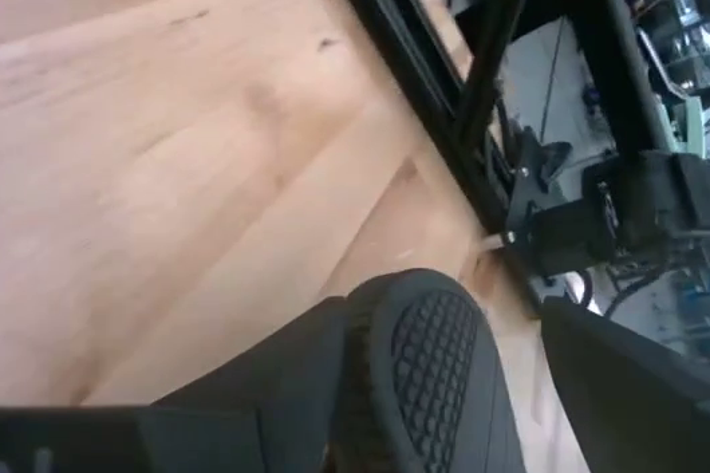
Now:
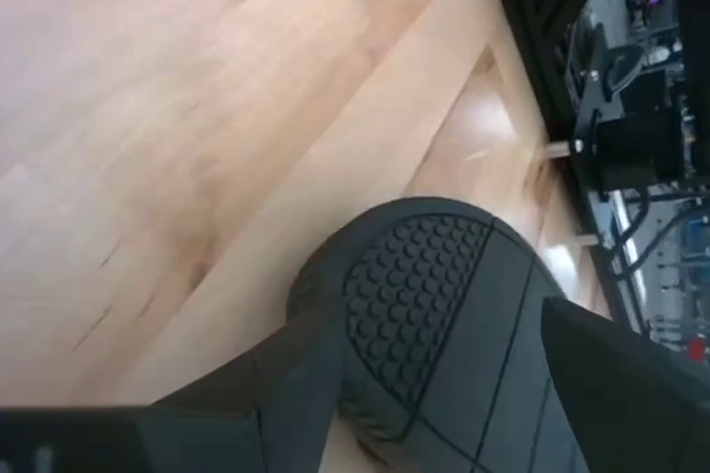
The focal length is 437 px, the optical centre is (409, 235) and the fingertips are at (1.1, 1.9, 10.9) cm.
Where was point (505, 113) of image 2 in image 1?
[434, 214]
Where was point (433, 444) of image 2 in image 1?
out of view
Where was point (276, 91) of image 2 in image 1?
[175, 223]
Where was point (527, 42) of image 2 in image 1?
[448, 149]
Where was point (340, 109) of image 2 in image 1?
[242, 232]
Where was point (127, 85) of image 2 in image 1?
[24, 232]
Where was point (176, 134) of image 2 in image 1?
[68, 269]
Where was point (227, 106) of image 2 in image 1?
[124, 240]
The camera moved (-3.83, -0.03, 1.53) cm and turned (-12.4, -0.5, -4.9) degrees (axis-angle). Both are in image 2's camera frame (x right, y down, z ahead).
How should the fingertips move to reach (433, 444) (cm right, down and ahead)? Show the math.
Same point in image 1: out of view, so can't triangulate
Depth by eye ≈ 11.8 cm
Right of the camera = (x - centre x) · depth / focal length = (433 - 409) · 11.8 / 437 = 0.6 cm
Down from the camera = (y - centre y) · depth / focal length = (444 - 235) · 11.8 / 437 = 5.6 cm
Offset = (right, down, depth) - fingertips = (0.6, 5.6, 11.8) - (1.1, 1.9, 10.9) = (-0.5, 3.7, 0.9) cm
Between the fingers? no
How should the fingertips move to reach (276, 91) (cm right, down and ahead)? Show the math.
Same point in image 1: (175, 223)
Lens distortion: small
With the camera's turn undone = (175, 223) rotated by (12.4, 0.5, 4.9) degrees = (178, 106)
Shift in x = 178 - 276 = -98 px
Pixels from centre = 178 - 409 = -231 px
Depth = (focal length · move right - pixels from centre · move ahead) / shift = (437 · (-3.83) - (-231) · 1.53) / (-98) = (-1673.71 - (-353.43)) / (-98) = -1320.28 / (-98) = 13.5 cm
Right of the camera = (x - centre x) · depth / focal length = (276 - 409) · 13.5 / 437 = -4.1 cm
Down from the camera = (y - centre y) · depth / focal length = (91 - 235) · 13.5 / 437 = -4.4 cm
Offset = (right, down, depth) - fingertips = (-4.1, -4.4, 13.5) - (1.1, 1.9, 10.9) = (-5.2, -6.3, 2.6) cm
Between the fingers? no
